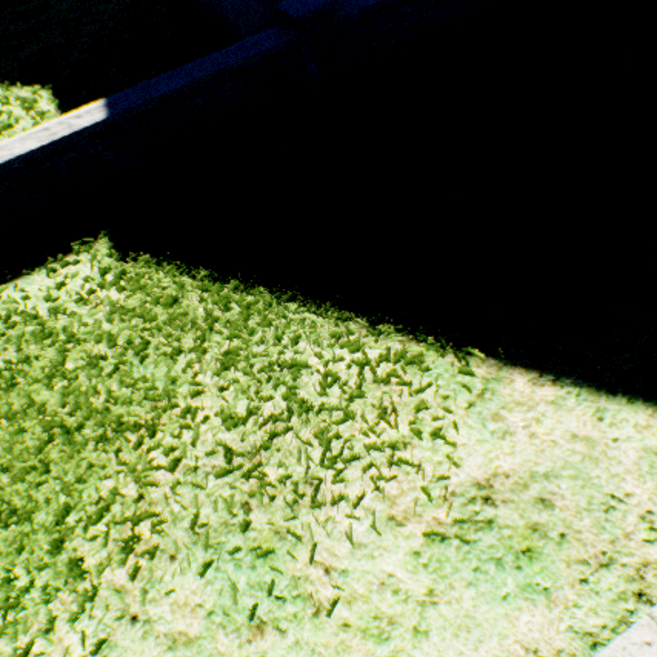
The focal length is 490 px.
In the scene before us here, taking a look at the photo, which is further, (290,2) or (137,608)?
(290,2)

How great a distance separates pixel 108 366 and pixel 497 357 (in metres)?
2.71

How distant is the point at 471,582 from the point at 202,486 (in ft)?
4.93

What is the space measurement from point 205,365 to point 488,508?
1.96 meters

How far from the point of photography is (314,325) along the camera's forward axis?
3532 mm

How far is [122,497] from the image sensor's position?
3034 millimetres

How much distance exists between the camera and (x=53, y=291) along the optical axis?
4.05m

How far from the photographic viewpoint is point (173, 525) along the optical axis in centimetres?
291

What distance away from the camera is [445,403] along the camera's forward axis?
3105 mm

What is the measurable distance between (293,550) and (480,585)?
0.93 meters

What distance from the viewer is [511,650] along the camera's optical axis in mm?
2439

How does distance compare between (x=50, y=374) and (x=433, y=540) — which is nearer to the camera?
(x=433, y=540)

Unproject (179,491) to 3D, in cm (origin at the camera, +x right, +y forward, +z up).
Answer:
(-89, 301, -95)

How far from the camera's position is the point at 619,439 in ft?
9.42

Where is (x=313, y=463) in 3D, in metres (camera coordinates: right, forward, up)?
(-0.10, 3.00, -0.77)

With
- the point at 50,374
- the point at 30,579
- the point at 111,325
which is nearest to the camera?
the point at 30,579

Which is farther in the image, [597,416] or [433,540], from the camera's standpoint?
[597,416]

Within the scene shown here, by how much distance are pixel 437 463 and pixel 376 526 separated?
0.49m

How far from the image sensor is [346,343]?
3364 millimetres

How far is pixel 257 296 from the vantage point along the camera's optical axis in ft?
12.0

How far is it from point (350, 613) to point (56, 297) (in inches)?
127

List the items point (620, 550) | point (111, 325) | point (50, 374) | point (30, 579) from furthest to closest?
point (111, 325) > point (50, 374) > point (30, 579) > point (620, 550)

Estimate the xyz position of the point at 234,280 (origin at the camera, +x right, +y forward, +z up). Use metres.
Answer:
(-0.75, 3.85, 0.39)
